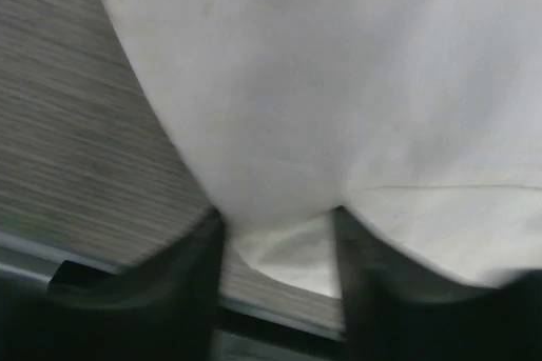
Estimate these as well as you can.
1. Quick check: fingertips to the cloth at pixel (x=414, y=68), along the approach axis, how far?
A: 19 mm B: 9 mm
A
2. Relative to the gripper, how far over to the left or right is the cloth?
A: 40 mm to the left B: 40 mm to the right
B
